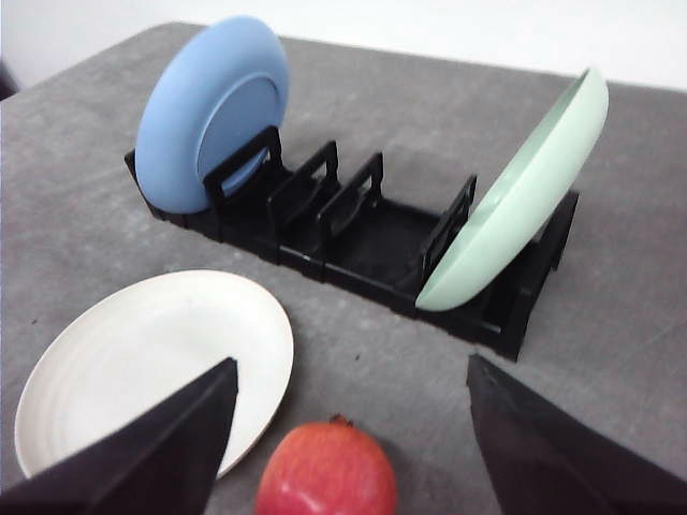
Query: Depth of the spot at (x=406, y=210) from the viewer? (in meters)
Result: 0.475 m
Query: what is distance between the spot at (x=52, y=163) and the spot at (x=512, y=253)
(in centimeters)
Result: 60.5 cm
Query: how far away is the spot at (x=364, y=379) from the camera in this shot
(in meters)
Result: 0.367 m
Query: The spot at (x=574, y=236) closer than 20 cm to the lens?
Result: no
